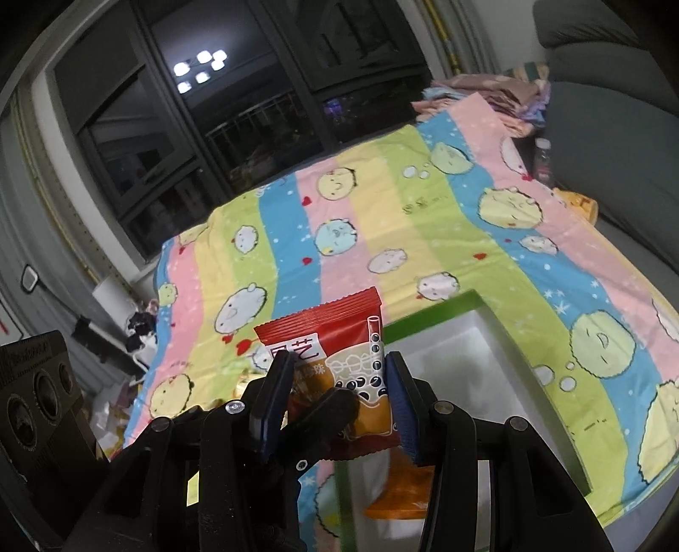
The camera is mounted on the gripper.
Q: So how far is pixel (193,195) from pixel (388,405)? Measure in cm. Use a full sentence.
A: The straight-line distance between pixel (193,195) and pixel (388,405) is 142.5 cm.
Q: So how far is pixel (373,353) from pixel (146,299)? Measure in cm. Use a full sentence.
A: The straight-line distance between pixel (373,353) and pixel (146,299) is 164.2 cm.
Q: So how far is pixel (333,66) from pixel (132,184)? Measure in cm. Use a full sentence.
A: The straight-line distance between pixel (333,66) and pixel (132,184) is 120.6 cm.
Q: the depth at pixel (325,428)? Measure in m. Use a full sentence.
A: The camera sees pixel (325,428) at a depth of 0.094 m.
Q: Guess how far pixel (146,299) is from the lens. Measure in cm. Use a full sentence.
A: Seen from the camera, pixel (146,299) lies at a depth of 127.3 cm.
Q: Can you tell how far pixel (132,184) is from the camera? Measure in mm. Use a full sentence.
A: From the viewpoint of this photo, pixel (132,184) is 1016 mm away.
